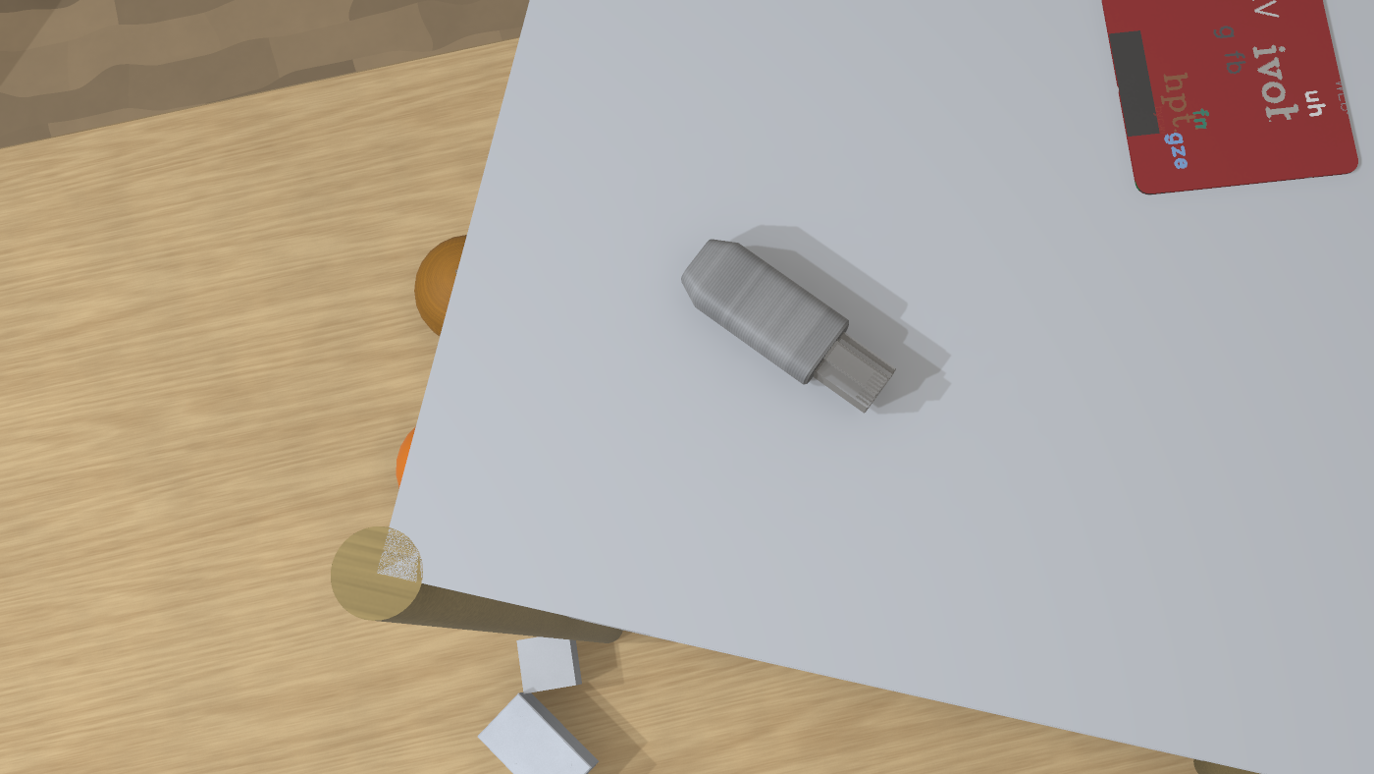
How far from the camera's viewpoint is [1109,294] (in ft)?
1.001

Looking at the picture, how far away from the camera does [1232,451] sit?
29.6 centimetres

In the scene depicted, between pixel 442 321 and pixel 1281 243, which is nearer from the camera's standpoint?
pixel 1281 243

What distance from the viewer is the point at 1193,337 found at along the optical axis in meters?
0.302

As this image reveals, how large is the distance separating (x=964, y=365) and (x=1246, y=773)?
0.549 metres

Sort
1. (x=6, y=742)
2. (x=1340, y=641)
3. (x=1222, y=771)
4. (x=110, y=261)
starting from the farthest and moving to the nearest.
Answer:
(x=110, y=261) → (x=6, y=742) → (x=1222, y=771) → (x=1340, y=641)

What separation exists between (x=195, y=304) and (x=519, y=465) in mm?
680

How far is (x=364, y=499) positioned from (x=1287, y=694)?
68.4cm

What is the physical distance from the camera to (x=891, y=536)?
0.967ft

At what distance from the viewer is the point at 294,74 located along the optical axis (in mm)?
1635

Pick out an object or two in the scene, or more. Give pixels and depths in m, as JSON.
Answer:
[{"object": "plug", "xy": [783, 322], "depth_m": 0.294}, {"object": "block", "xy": [548, 664], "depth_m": 0.809}]

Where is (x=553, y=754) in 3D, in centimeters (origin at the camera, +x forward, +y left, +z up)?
(78.6, 8.3, -22.7)

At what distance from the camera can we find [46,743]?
2.766ft

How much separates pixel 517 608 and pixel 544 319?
0.154 metres

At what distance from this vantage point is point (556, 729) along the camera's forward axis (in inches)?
31.44

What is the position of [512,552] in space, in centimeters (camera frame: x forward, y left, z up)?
(29.7, 4.1, -3.9)

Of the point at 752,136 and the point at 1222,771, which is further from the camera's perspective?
the point at 1222,771

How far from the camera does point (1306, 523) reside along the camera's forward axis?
29.2 cm
